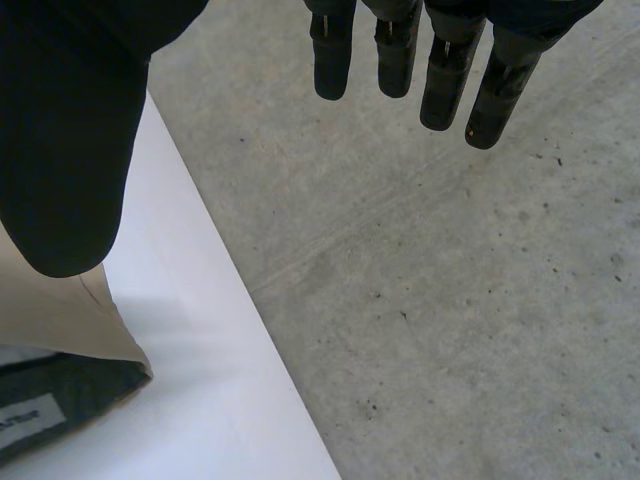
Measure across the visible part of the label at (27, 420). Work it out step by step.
Actual span ≈ 1.7 cm
Endpoints: (20, 403), (33, 434)
Span in pixels = √((33 - 20)² + (434 - 403)²) = 34 px
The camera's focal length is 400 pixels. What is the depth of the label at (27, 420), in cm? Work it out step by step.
Distance = focal length × actual span / span in pixels = 400 × 1.7 / 34 = 20.0 cm
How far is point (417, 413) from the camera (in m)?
0.467
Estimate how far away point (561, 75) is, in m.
0.491
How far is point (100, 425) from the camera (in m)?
0.226
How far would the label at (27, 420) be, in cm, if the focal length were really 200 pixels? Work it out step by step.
Distance = focal length × actual span / span in pixels = 200 × 1.7 / 34 = 10.0 cm
